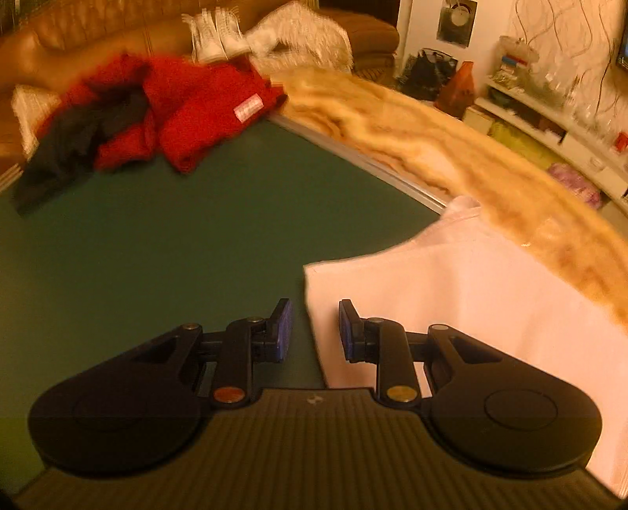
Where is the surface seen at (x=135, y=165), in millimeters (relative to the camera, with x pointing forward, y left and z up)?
(300, 212, 93)

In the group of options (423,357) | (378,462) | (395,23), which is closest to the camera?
(378,462)

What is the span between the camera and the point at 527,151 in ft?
4.028

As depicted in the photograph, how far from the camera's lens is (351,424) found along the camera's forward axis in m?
0.049

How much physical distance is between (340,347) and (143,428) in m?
0.145

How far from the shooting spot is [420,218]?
255 millimetres

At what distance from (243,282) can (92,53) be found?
4.276 ft

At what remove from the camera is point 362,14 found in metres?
1.067

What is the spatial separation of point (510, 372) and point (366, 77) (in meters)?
1.390

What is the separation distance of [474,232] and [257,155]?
0.777 feet

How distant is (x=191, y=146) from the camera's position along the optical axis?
28.7cm

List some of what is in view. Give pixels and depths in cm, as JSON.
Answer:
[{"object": "red sweater", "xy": [204, 114], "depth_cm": 31.5}, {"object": "tan fuzzy blanket", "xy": [306, 34], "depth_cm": 97.2}]

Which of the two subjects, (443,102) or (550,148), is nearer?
(550,148)

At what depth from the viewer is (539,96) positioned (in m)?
1.089

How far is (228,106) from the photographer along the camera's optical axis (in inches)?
13.08

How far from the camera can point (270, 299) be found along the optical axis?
0.196 m

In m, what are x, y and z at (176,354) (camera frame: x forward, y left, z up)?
(0.069, 0.036, -0.030)

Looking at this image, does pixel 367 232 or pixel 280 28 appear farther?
pixel 280 28
